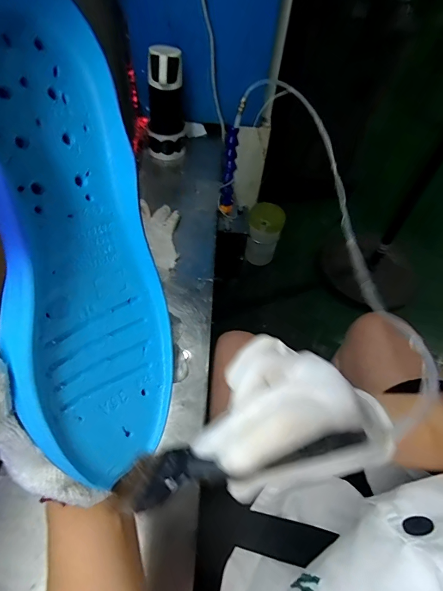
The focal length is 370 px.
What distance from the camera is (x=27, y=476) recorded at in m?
0.208

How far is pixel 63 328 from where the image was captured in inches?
7.85

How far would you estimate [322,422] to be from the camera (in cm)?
20.9

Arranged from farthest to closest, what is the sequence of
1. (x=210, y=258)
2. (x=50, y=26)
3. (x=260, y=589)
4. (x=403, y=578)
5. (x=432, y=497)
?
(x=210, y=258), (x=260, y=589), (x=432, y=497), (x=403, y=578), (x=50, y=26)

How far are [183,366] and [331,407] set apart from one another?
100 millimetres

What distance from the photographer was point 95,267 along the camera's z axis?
0.694 feet

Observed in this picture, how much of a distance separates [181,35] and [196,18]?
41 mm

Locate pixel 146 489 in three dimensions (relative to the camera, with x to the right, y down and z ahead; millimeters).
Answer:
(-45, 115, 219)

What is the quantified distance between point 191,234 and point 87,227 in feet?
1.649

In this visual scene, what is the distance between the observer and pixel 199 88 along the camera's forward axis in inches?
32.41

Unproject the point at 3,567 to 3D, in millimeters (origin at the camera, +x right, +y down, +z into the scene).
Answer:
(-238, 298, 404)

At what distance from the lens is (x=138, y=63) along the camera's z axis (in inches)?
30.21

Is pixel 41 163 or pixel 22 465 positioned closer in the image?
pixel 41 163

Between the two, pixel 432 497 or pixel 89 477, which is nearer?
pixel 89 477

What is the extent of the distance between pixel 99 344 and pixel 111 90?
0.138m

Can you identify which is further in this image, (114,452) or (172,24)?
(172,24)

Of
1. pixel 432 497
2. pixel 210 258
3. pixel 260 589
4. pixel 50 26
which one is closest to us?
pixel 50 26

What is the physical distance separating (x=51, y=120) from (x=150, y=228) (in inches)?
19.63

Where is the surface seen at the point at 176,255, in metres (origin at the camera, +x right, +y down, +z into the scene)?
(-0.081, -0.073, 0.666)

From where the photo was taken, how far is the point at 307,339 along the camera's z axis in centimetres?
140.7

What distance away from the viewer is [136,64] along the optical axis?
0.770m

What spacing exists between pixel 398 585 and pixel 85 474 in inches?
7.06

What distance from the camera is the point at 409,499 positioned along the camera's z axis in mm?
243
